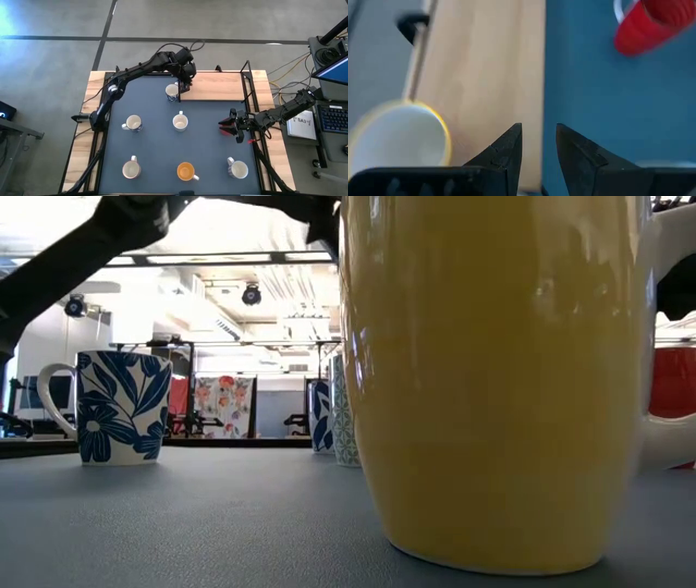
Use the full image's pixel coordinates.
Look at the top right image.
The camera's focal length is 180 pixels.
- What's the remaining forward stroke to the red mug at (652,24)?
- 17.4 cm
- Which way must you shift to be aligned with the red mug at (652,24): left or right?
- right
